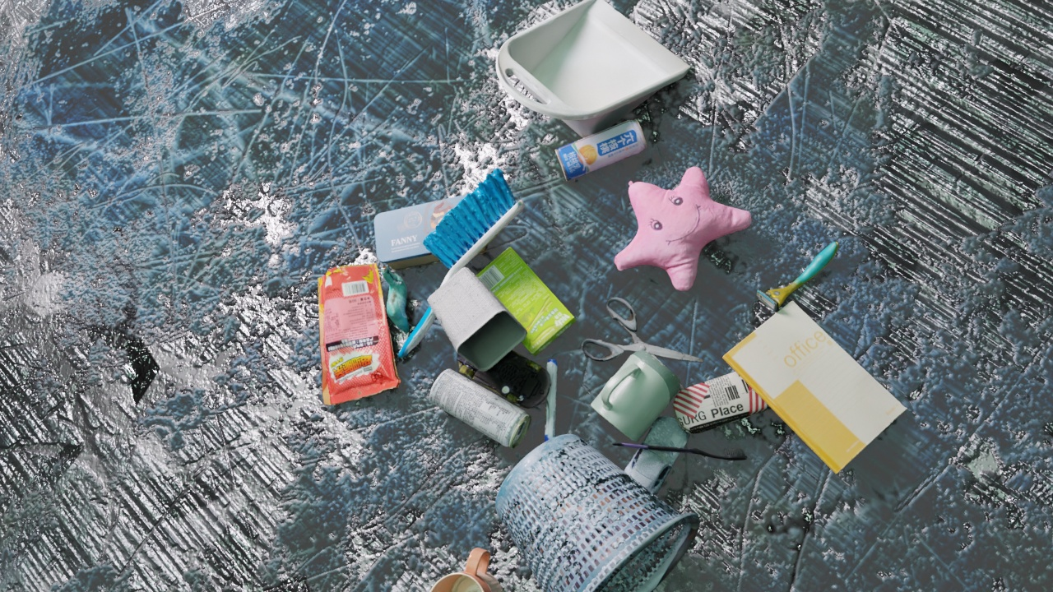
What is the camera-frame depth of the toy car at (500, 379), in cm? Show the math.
Edges: (458, 355), (542, 402)
Real size across the view ≈ 14.3 cm
Size in pixels = √((542 - 458)² + (402 - 355)²) = 96 px
Focal length ≈ 750 px
Depth = focal length × real size / size in pixels = 750 × 14.3 / 96 = 111.7 cm
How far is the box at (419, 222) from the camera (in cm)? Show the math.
Edges: (374, 217), (464, 197)
Real size across the view ≈ 14.5 cm
Size in pixels = √((464 - 374)² + (217 - 197)²) = 92 px
Depth = focal length × real size / size in pixels = 750 × 14.5 / 92 = 118.2 cm
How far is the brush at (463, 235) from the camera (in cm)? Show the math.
Edges: (515, 199), (398, 354)
Real size across the view ≈ 29.1 cm
Size in pixels = √((515 - 398)² + (354 - 199)²) = 194 px
Depth = focal length × real size / size in pixels = 750 × 29.1 / 194 = 112.5 cm
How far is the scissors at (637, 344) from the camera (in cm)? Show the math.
Edges: (613, 296), (696, 361)
Real size across the view ≈ 15.5 cm
Size in pixels = √((696 - 613)² + (361 - 296)²) = 105 px
Depth = focal length × real size / size in pixels = 750 × 15.5 / 105 = 110.7 cm
